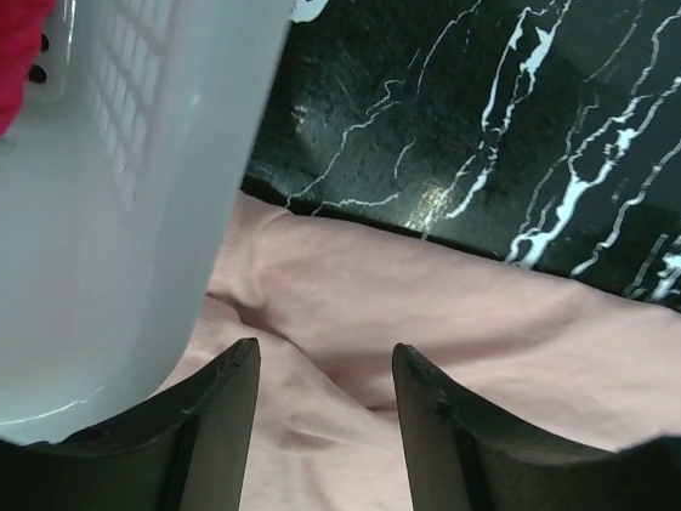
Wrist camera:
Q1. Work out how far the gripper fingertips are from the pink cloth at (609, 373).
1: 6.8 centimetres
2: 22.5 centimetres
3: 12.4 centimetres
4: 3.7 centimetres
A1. 2: 22.5 centimetres

